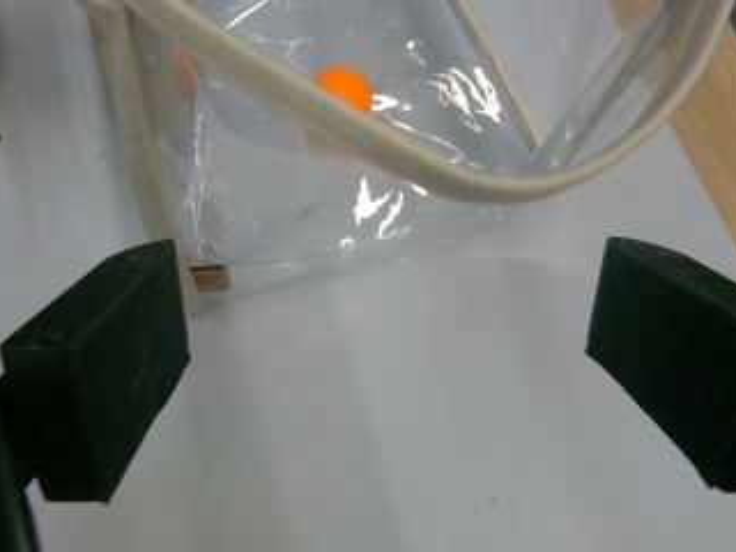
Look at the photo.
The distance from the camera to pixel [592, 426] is 28.9 centimetres.
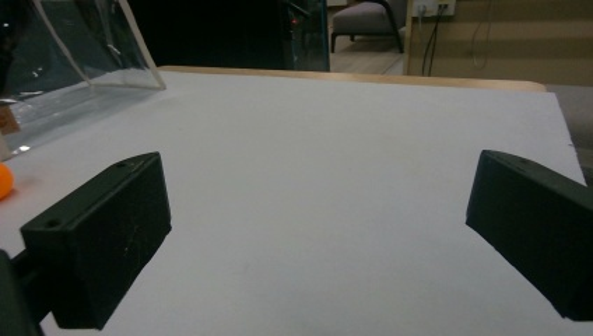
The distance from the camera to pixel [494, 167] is 7.7 centimetres.
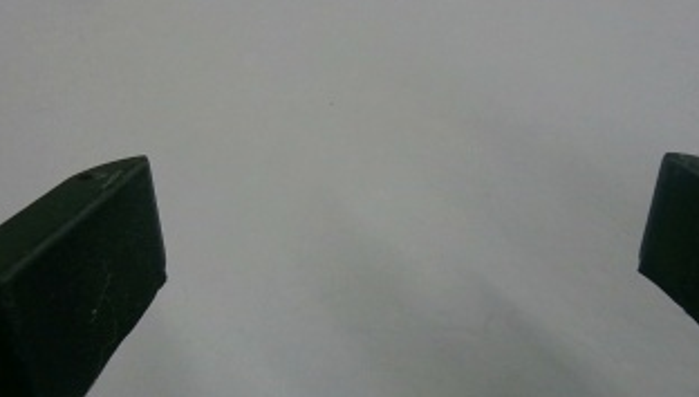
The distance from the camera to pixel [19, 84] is 23.0 centimetres.
